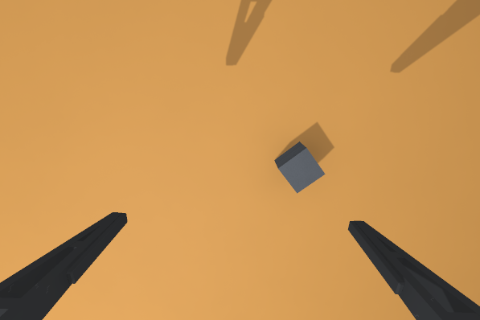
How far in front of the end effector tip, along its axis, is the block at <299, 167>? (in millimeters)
The block at <299, 167>: 83 millimeters.
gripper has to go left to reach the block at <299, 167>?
No.
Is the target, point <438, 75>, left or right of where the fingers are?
Right, judging by the image.
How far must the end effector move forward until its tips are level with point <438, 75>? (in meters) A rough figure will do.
Approximately 0.11 meters.
